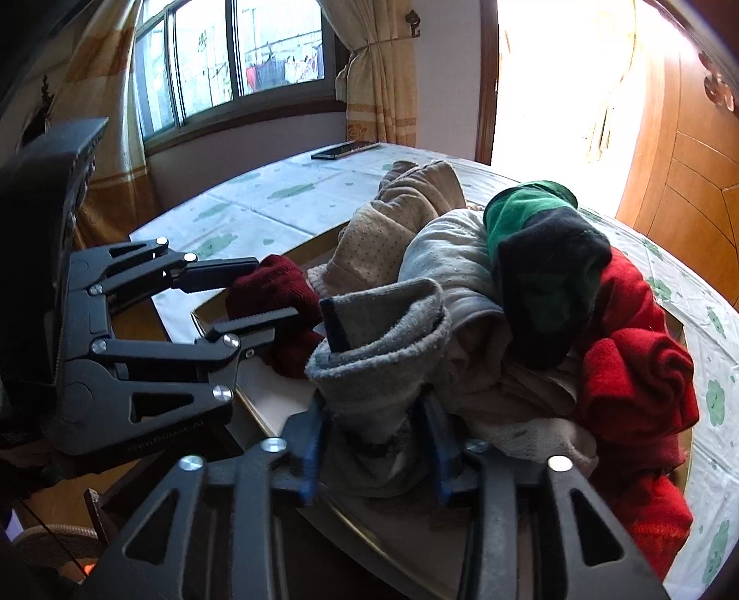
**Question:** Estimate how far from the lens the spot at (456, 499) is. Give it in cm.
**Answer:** 6.0 cm

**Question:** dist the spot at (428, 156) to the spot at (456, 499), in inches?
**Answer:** 20.1 in

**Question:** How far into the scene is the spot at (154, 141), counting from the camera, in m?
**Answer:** 1.017 m

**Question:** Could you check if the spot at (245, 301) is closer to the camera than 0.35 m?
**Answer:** Yes

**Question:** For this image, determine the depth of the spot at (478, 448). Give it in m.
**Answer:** 0.070 m

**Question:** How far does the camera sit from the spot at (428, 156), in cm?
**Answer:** 43.8 cm

